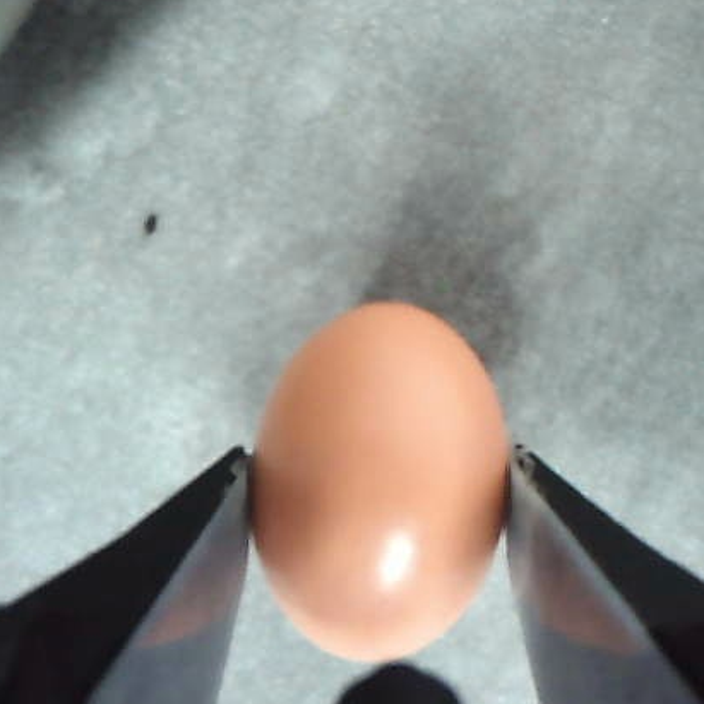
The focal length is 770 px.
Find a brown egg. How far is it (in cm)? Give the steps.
Pixel: (381, 458)
Endpoints: (367, 660), (391, 303)
Apparent span = √((391 - 367)² + (660 - 303)²) = 358 px
True span ≈ 5.5 cm
Depth = focal length · true span / apparent span = 770 · 5.5 / 358 = 11.8 cm
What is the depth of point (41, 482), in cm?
15.5
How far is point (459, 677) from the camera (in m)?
0.156
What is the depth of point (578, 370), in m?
0.147
